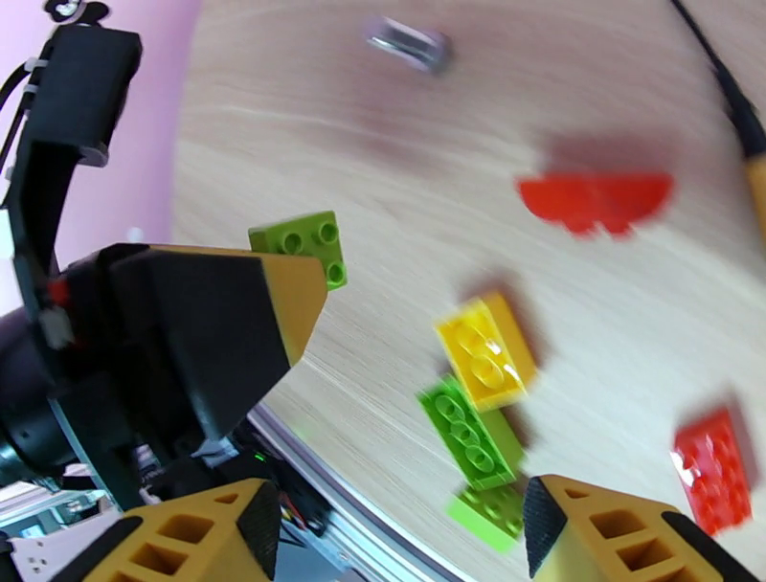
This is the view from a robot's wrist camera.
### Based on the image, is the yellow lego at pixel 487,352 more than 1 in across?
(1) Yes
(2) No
1

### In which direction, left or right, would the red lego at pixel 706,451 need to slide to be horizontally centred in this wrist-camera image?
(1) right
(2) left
2

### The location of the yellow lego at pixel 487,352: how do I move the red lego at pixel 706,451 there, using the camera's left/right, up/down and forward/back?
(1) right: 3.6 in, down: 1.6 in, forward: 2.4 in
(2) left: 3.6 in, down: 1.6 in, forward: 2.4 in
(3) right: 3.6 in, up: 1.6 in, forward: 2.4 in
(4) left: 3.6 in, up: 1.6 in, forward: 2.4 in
4

